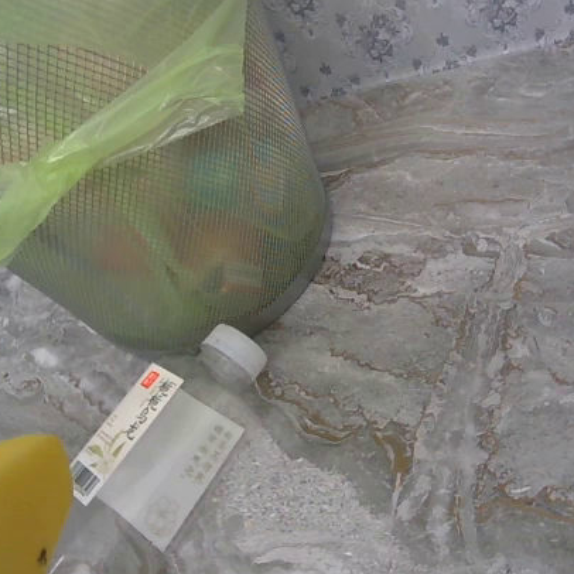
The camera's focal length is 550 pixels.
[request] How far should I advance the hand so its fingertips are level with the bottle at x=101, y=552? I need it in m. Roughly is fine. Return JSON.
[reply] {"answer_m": 0.15}
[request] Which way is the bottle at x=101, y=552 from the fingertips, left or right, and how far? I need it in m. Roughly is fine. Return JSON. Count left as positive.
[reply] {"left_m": 0.14}
